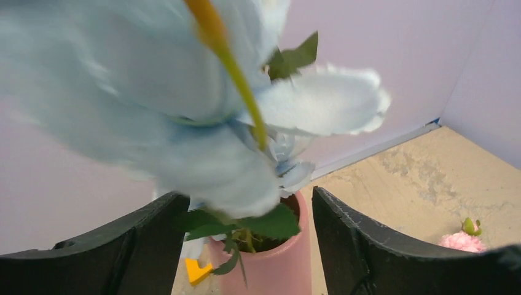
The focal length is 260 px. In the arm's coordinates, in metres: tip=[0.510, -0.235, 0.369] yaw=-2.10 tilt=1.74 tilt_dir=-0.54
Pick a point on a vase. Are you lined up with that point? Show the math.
Vase: at (277, 267)
Going straight down, the gripper lands at: (260, 257)
Offset right in the image ≈ 0.012 m
Offset up in the image ≈ 0.000 m
Image right, in the arm's axes = (cos(yaw), sin(yaw)) = (cos(-2.10), sin(-2.10)) = (-0.505, -0.863)
Image up, in the arm's axes = (-sin(yaw), cos(yaw)) = (0.863, -0.505)
Move = offset right · image right + offset up · image up = 0.012 · (-0.505, -0.863) + 0.000 · (0.863, -0.505) = (-0.006, -0.010) m
Goal = tip + move = (0.510, -0.235) + (-0.006, -0.010) = (0.504, -0.245) m
Distance to move = √((-0.006)² + (-0.010)²) = 0.012 m
Lined up (within 0.02 m)? 0.012 < 0.02, so yes
